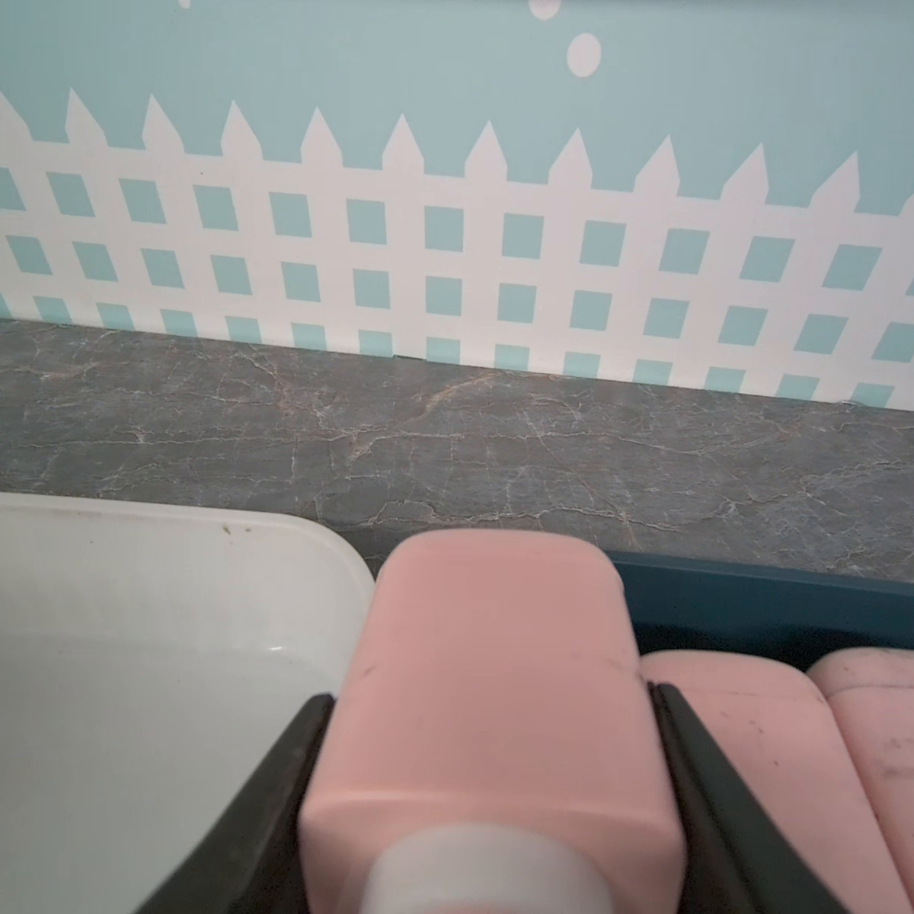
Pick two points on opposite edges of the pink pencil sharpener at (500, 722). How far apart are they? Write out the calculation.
Actual size ≈ 5.0 cm
Endpoints: (330, 722), (654, 722)
Apparent size = 654 - 330 = 324 px
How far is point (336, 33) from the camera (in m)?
0.333
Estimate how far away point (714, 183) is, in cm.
35.5
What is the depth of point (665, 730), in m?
0.079
